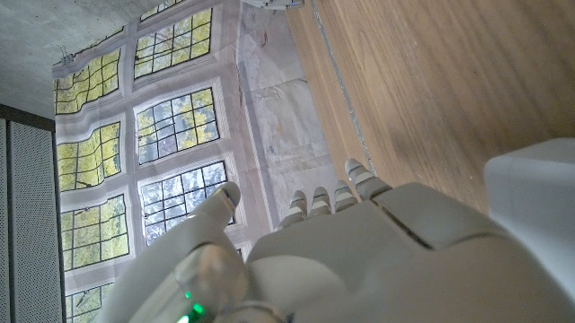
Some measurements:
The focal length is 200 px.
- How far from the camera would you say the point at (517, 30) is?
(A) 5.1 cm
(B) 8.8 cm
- B
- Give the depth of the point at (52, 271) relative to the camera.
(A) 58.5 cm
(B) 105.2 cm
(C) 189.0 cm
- B
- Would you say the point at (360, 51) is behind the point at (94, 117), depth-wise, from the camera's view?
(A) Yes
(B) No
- B
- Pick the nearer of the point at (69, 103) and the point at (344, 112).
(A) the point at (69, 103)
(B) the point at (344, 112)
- B
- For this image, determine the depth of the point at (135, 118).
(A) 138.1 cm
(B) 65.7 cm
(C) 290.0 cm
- B
